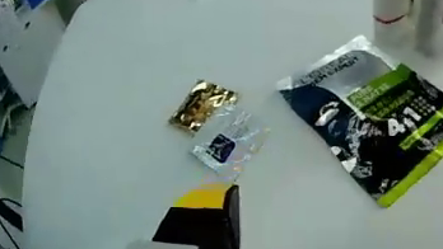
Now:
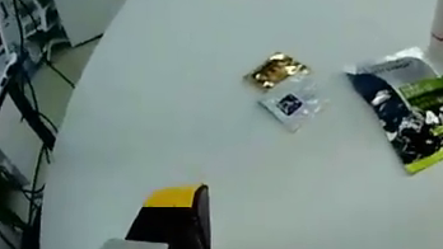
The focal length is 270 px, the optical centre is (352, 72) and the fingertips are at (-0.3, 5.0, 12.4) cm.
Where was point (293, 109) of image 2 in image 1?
[226, 153]
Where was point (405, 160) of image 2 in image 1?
[371, 190]
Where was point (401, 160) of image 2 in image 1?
[367, 191]
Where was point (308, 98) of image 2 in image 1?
[241, 134]
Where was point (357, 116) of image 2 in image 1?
[302, 145]
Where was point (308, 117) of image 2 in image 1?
[245, 160]
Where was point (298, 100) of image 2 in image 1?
[229, 140]
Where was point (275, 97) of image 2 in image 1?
[204, 141]
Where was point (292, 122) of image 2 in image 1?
[227, 171]
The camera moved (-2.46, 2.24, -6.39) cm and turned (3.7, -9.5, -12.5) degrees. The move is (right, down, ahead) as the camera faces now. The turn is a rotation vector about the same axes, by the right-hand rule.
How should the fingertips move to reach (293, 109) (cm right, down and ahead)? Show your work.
Match in image 1: (226, 153)
Lens distortion: too large to triangulate
Depth by eye ≈ 28.7 cm
Right of the camera ≈ -6.4 cm
Down from the camera ≈ 4.1 cm
Offset = (right, down, depth) - fingertips = (-6.4, 4.1, 28.7) - (-0.3, 5.0, 12.4) = (-6.1, -0.9, 16.3) cm
Between the fingers? no
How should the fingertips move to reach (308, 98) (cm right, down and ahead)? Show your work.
Match in image 1: (241, 134)
Lens distortion: too large to triangulate
Depth by eye ≈ 30.1 cm
Right of the camera = (x - centre x) · depth / focal length = (308 - 352) · 30.1 / 270 = -4.9 cm
Down from the camera = (y - centre y) · depth / focal length = (98 - 72) · 30.1 / 270 = 2.9 cm
Offset = (right, down, depth) - fingertips = (-4.9, 2.9, 30.1) - (-0.3, 5.0, 12.4) = (-4.6, -2.1, 17.7) cm
Between the fingers? no
